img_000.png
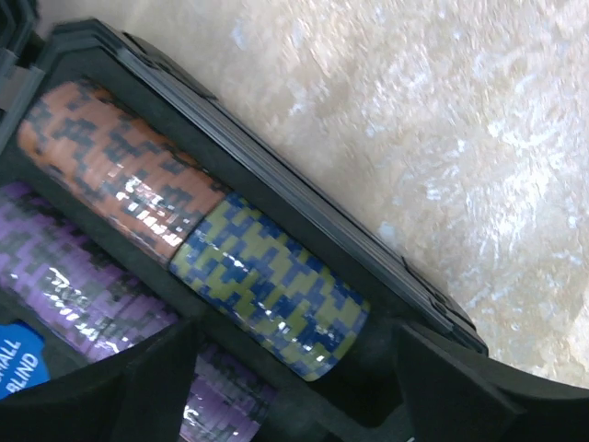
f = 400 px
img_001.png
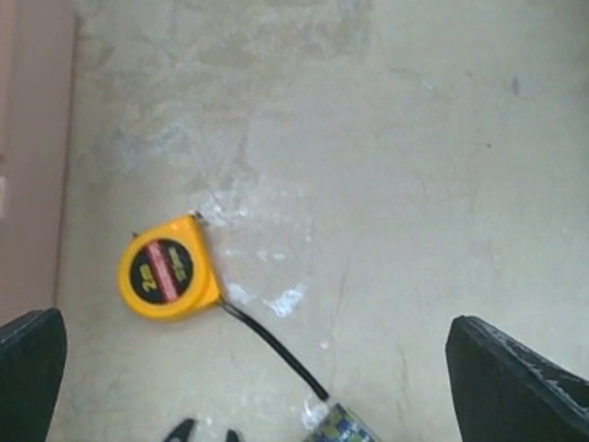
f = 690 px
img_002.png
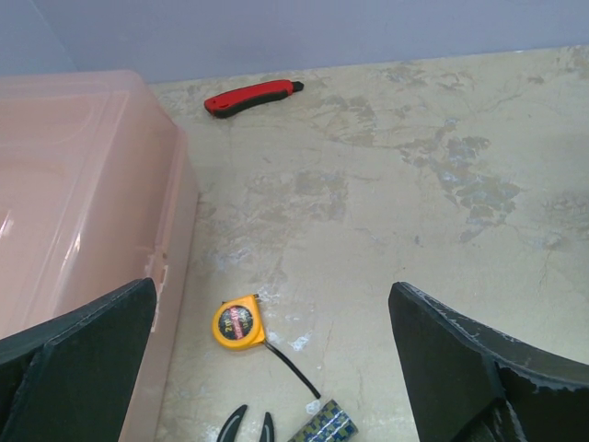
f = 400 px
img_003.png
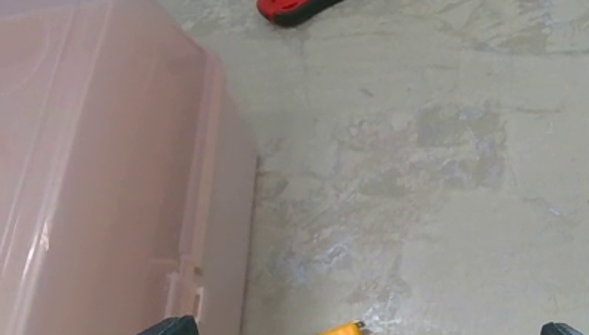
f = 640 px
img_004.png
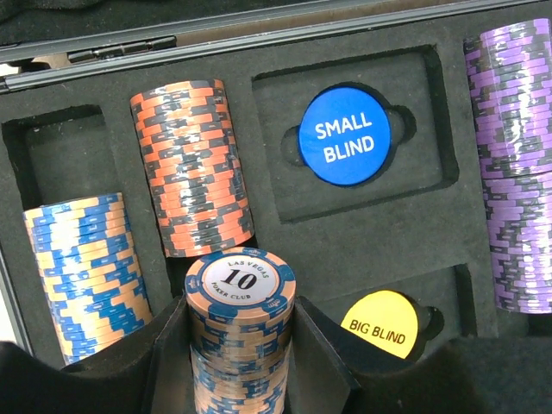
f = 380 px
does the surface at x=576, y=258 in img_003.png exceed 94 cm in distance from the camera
nope
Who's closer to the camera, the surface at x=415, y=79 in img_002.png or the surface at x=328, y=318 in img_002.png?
the surface at x=328, y=318 in img_002.png
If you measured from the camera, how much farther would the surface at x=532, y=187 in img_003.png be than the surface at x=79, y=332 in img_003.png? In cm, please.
approximately 14.8 cm
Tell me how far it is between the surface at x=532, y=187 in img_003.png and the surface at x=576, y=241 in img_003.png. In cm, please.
approximately 5.4 cm
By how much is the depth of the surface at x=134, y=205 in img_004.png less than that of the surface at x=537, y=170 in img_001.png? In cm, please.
25.4 cm
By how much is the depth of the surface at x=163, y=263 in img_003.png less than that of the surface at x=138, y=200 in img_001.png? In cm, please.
6.1 cm
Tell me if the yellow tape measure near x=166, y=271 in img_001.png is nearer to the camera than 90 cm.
yep
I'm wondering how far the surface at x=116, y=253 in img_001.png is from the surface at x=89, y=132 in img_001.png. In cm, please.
approximately 8.8 cm
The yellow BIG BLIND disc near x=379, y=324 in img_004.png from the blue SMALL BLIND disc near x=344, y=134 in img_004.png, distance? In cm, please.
approximately 10.3 cm
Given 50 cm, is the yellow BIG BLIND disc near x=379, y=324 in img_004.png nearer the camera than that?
yep
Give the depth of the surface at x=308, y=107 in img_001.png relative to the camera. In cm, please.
approximately 44.0 cm
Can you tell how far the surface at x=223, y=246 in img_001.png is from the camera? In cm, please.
approximately 42.5 cm
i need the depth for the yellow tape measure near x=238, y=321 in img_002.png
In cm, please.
approximately 45.0 cm
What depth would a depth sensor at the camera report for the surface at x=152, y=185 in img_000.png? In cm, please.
approximately 13.6 cm
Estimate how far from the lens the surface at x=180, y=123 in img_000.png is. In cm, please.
approximately 14.7 cm
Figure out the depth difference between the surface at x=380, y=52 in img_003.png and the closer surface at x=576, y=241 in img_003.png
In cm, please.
approximately 14.5 cm
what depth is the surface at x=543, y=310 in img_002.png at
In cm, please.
approximately 44.4 cm
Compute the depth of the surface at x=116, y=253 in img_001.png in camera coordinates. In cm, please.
approximately 43.4 cm
